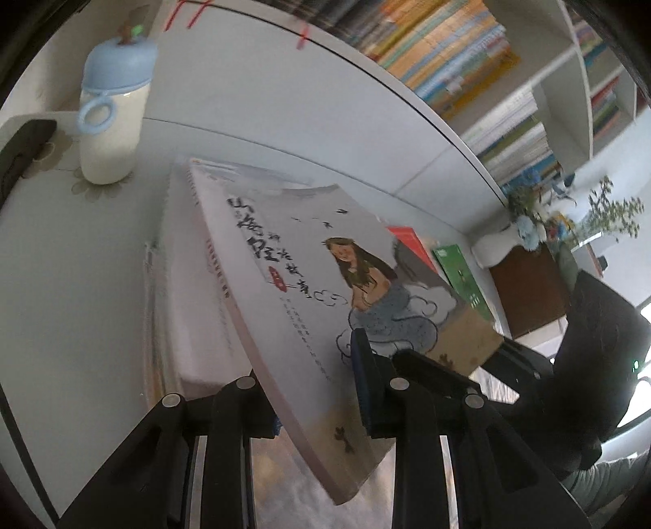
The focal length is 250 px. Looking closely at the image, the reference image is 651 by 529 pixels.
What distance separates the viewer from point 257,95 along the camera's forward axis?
0.260 m

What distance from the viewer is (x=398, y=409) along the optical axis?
0.068 m

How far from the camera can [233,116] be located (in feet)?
0.924

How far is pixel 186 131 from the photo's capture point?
257 mm

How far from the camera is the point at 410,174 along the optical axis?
0.455m

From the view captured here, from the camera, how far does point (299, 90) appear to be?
26.6 centimetres

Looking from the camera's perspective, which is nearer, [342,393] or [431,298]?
[342,393]

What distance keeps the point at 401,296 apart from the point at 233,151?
0.271 metres

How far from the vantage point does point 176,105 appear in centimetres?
23.5

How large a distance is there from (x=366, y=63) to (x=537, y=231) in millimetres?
640

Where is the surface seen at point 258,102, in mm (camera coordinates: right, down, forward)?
(-85, -223, 270)

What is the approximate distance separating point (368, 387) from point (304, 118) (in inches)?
13.77

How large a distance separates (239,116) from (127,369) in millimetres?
322

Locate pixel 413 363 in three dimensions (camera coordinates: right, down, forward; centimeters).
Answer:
(4.9, 5.0, 12.3)

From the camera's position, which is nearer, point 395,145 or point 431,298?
point 431,298

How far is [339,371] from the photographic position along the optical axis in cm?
10.7

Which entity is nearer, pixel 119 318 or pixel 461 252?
pixel 119 318
